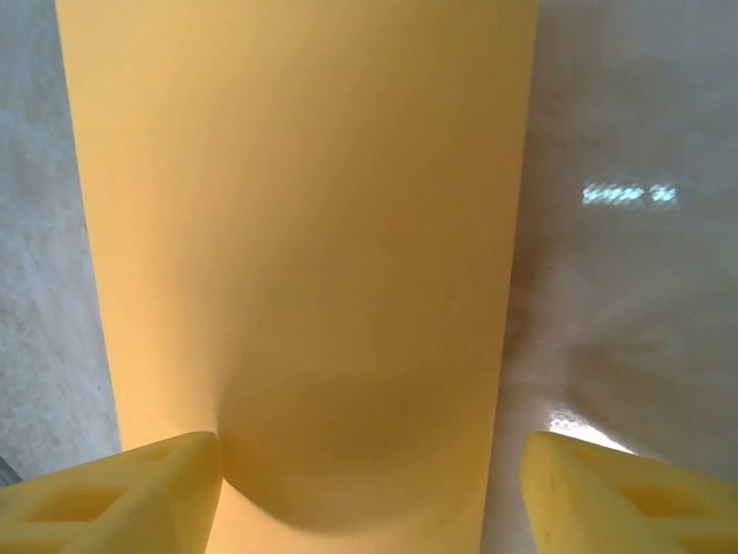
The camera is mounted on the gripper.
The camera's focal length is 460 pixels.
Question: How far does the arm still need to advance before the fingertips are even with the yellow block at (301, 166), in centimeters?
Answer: 0.7 cm.

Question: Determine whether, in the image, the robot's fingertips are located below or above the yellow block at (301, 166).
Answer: Below.

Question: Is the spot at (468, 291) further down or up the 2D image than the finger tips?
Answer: Up.

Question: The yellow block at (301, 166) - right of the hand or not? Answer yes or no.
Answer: No.

